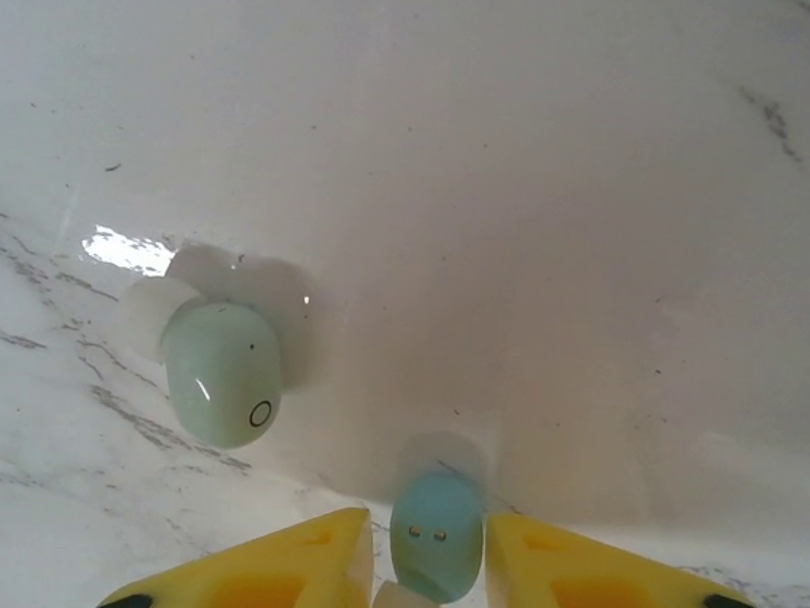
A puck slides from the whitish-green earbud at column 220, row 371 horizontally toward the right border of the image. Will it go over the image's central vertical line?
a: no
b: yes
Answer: b: yes
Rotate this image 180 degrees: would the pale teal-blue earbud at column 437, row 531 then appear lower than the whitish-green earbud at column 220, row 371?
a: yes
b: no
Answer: b: no
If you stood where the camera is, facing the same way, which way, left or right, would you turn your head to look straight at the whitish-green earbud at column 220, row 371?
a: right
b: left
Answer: b: left
